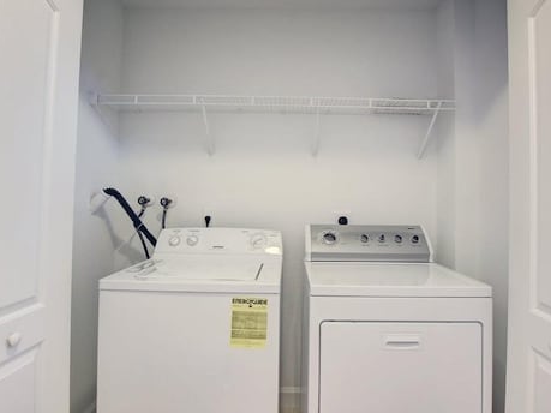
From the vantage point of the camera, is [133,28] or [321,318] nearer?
[321,318]

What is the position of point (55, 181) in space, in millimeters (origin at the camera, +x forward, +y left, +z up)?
(1198, 752, 87)

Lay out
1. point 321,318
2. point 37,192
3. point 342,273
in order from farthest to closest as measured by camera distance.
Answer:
1. point 342,273
2. point 321,318
3. point 37,192

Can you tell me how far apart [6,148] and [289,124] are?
5.08ft

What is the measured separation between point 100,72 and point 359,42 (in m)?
1.62

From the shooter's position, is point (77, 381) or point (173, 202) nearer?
point (77, 381)

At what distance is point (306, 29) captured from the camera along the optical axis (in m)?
2.22

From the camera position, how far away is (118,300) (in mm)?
1471

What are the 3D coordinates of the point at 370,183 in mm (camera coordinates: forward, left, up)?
(2222, -617, 155)

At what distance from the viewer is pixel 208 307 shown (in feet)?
4.78

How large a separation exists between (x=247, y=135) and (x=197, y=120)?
1.13ft

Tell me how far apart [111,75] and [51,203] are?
127cm

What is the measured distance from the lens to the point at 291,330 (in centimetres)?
226

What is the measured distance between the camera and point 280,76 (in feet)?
7.30

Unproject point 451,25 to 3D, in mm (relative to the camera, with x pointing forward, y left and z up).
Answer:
(1926, -1024, 1049)

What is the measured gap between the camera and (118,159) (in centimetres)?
224

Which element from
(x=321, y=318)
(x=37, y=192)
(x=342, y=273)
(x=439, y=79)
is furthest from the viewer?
(x=439, y=79)

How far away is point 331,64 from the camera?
7.28 ft

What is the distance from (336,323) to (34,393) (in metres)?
1.07

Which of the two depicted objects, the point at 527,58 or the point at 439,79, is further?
the point at 439,79

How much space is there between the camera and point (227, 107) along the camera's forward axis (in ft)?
7.14

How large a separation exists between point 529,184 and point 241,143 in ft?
5.16

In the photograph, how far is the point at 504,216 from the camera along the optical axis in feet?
5.60
